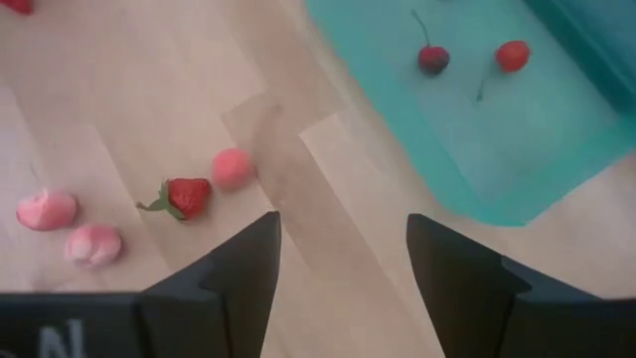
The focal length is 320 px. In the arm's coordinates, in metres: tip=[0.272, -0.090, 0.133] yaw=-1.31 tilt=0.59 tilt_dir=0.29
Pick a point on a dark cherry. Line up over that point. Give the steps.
Dark cherry: at (432, 60)
Going straight down, the gripper lands at: (334, 244)
Error right in the picture ≈ 0.083 m
Error up in the picture ≈ 0.148 m
Picture right, in the arm's axes = (cos(yaw), sin(yaw)) = (cos(-1.31), sin(-1.31)) = (0.258, -0.966)
Picture up, in the arm's axes = (-sin(yaw), cos(yaw)) = (0.966, 0.258)
Move = error right × picture right + error up × picture up = 0.083 × (0.258, -0.966) + 0.148 × (0.966, 0.258) = (0.164, -0.042) m
New position = tip + move = (0.272, -0.090) + (0.164, -0.042) = (0.436, -0.132) m
Distance to move = √(0.164² + (-0.042)²) = 0.169 m
Lined up before the move (within 0.02 m)? 0.169 ≥ 0.02, so no
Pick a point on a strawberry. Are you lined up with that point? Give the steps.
Strawberry: at (186, 195)
Going straight down, the gripper lands at: (334, 244)
Error right in the picture ≈ -0.107 m
Error up in the picture ≈ 0.034 m
Picture right, in the arm's axes = (cos(yaw), sin(yaw)) = (cos(-1.31), sin(-1.31)) = (0.258, -0.966)
Picture up, in the arm's axes = (-sin(yaw), cos(yaw)) = (0.966, 0.258)
Move = error right × picture right + error up × picture up = -0.107 × (0.258, -0.966) + 0.034 × (0.966, 0.258) = (0.005, 0.112) m
New position = tip + move = (0.272, -0.090) + (0.005, 0.112) = (0.277, 0.022) m
Distance to move = √(0.005² + 0.112²) = 0.112 m
Lined up (within 0.02 m)? 0.112 ≥ 0.02, so no
